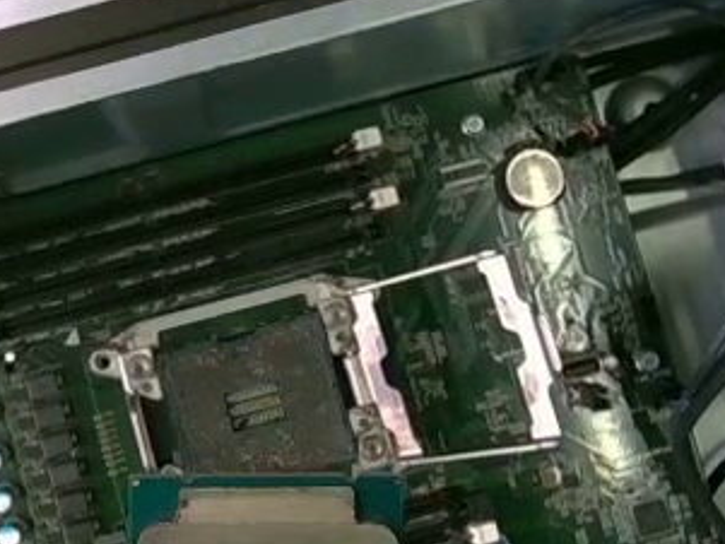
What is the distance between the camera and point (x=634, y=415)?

35cm

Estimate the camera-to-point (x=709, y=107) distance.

37cm

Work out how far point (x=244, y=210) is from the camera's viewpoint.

33cm

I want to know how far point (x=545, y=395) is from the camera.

34cm

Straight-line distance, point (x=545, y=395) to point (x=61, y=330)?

17cm

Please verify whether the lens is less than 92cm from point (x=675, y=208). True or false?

true

